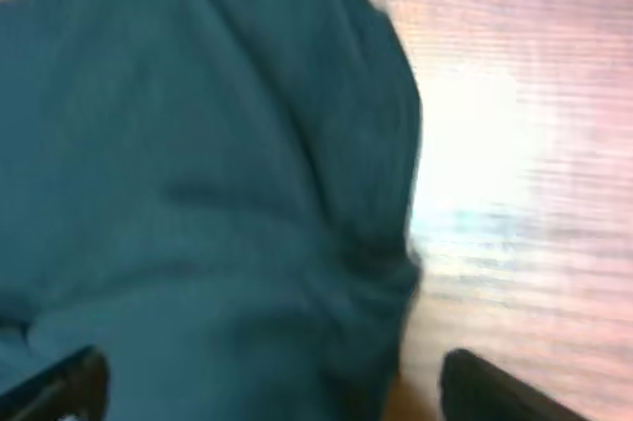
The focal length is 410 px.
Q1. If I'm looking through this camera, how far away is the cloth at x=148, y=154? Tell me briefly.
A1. 21.3 cm or so.

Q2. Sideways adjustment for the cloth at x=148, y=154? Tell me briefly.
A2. I'd say 6.7 cm left.

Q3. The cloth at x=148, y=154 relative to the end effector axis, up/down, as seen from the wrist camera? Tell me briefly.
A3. Around 1.5 cm up, I think.

